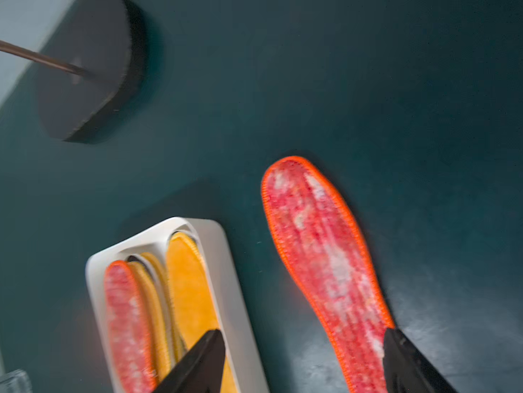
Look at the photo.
- Is the orange-yellow insole located at (193, 307) sitting left or right of the fingertips?
- Left
- How far do I need to slide sideways to line up with the red white-speckled fabric insole located at (312, 224)?
- 0.011 m to the right
- How far should the end effector advance along its axis to be level with the orange-yellow insole located at (193, 307)?
- ~0.105 m
- What's the remaining forward stroke to the red white-speckled fabric insole located at (312, 224)?
- ~0.117 m
